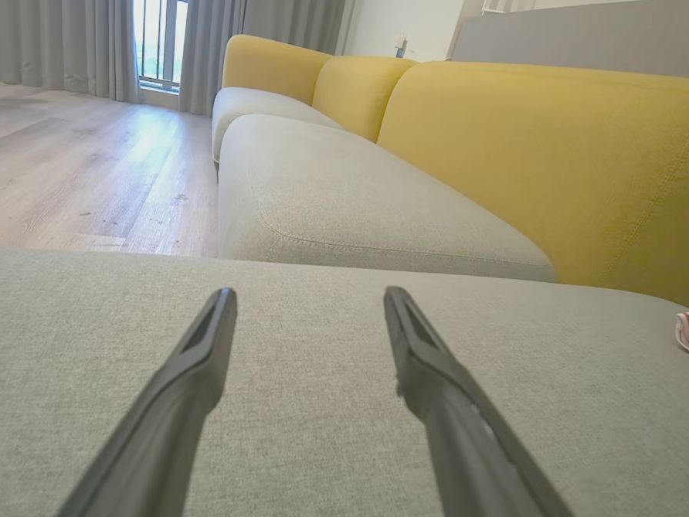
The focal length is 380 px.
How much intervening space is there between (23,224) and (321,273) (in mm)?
1059

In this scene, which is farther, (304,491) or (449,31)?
(449,31)

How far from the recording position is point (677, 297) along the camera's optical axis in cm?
73.9

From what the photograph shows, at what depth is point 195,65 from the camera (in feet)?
9.924

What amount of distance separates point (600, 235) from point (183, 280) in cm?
70.3

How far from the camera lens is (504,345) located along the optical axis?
293mm

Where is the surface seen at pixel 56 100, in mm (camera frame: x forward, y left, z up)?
(2442, 2018, 1119)

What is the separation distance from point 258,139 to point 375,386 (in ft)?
2.855

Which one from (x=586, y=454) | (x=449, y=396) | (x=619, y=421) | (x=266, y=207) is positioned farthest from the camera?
(x=266, y=207)

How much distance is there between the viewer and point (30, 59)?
8.634 ft

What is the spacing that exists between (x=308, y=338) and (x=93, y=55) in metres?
3.593

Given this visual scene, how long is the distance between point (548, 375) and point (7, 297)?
1.178 ft

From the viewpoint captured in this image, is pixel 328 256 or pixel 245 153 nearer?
pixel 328 256

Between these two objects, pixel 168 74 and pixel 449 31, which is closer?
pixel 449 31

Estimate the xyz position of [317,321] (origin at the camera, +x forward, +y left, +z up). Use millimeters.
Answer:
(263, 20, -44)

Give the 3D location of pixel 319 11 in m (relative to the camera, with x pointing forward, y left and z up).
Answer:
(3.147, 0.211, 2.047)

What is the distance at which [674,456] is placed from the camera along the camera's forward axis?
0.742 feet

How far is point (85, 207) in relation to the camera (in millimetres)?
1140

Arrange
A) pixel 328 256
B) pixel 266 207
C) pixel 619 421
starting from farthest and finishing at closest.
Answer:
pixel 266 207
pixel 328 256
pixel 619 421

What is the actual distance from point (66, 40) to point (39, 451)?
12.081 feet

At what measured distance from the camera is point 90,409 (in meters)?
0.156

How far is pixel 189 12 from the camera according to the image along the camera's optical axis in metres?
2.866

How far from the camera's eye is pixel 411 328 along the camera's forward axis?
0.088 meters
